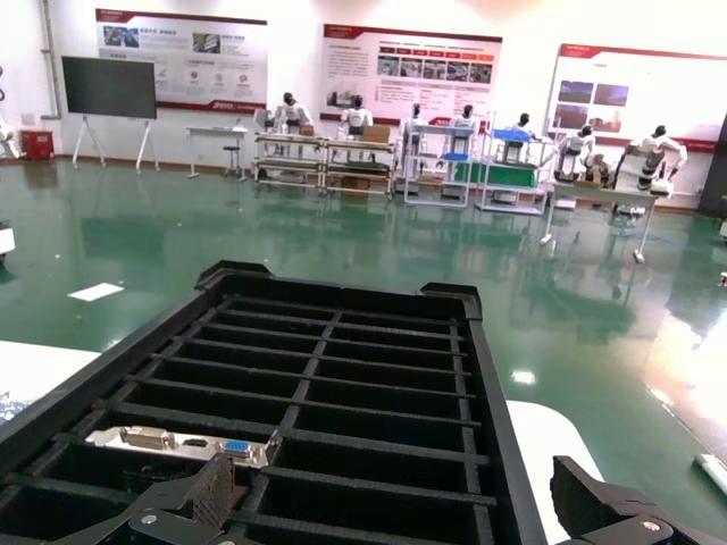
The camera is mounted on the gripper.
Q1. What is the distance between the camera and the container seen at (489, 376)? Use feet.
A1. 1.3

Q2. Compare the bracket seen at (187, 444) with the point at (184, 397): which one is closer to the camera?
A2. bracket seen at (187, 444)

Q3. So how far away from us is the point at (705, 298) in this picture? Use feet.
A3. 11.5

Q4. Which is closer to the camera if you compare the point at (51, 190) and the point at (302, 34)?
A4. point at (51, 190)

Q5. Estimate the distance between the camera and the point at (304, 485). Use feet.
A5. 1.0

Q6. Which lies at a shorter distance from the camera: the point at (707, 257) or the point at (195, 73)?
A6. point at (707, 257)

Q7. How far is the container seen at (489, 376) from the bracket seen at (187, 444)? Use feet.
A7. 0.8

